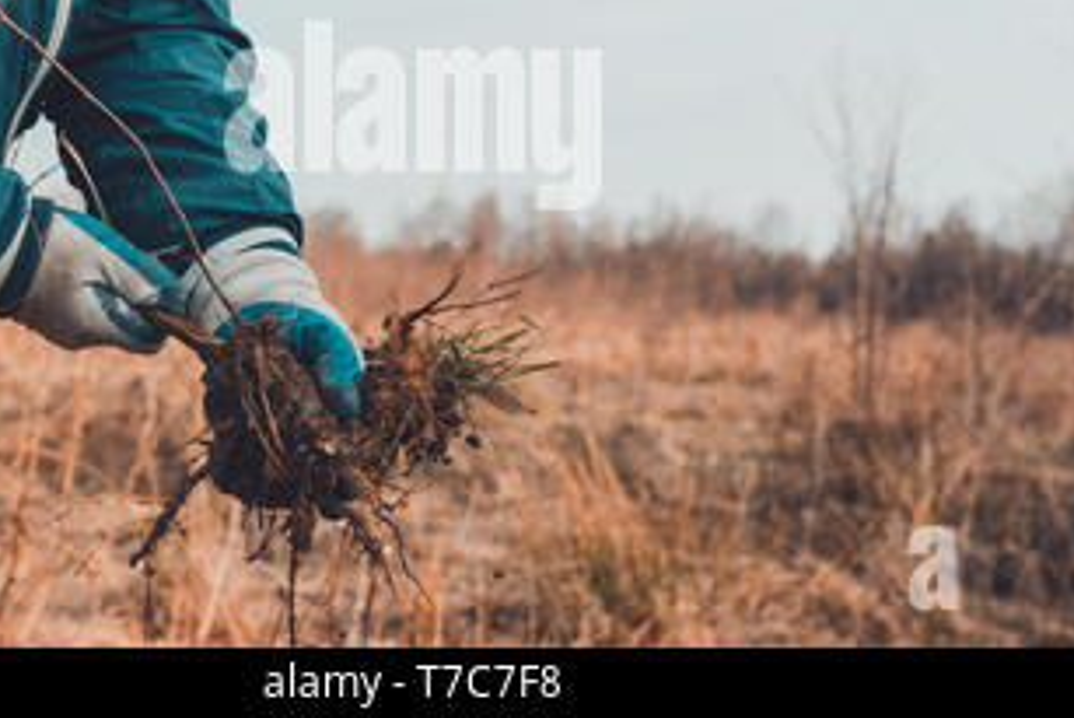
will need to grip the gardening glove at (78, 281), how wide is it 0.4 ft
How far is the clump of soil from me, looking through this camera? 4.6 ft
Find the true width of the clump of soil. 0.7 ft
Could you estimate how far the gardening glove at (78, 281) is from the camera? 4.5 ft
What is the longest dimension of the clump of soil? 1.0 ft
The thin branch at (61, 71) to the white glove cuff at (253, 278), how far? 0.7 ft
